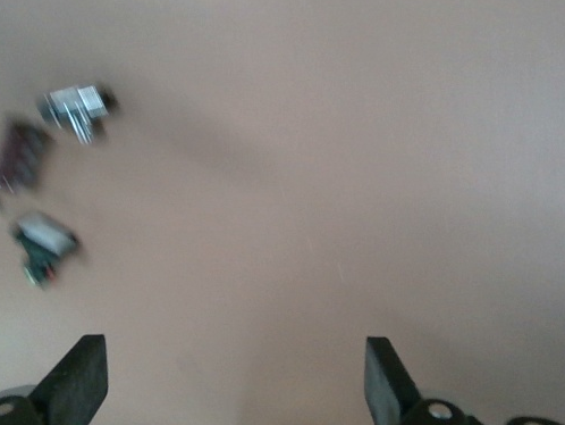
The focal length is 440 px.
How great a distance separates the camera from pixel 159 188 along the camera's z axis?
0.388m

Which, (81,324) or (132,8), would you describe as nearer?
(132,8)

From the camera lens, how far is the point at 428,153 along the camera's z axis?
1.136ft

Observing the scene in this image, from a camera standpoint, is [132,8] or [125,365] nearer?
[132,8]

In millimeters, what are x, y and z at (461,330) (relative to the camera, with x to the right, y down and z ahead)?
(152, 100, 385)

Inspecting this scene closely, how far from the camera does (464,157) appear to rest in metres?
0.343

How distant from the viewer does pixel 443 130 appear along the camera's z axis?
33.9 cm

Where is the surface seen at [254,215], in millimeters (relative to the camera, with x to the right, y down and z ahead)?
(-24, 2, 382)

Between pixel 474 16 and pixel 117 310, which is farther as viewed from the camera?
pixel 117 310

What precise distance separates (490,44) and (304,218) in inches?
7.54

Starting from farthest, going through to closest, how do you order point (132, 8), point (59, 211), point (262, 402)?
point (262, 402) > point (59, 211) > point (132, 8)

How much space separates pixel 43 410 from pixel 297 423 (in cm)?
37.1

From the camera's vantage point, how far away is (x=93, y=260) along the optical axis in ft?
1.379

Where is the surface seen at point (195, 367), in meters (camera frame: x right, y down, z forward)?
(-0.086, 0.153, 0.438)

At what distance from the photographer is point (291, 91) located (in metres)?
0.347

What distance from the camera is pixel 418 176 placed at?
0.352 meters

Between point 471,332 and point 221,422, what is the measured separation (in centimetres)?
25.8

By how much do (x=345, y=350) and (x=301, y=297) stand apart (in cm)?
6.5

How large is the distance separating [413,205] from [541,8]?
0.164 metres

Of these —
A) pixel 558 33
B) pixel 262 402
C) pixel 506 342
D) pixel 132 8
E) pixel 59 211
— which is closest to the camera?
pixel 558 33

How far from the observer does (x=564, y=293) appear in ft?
1.191

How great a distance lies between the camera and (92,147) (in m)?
0.385

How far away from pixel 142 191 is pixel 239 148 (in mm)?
100
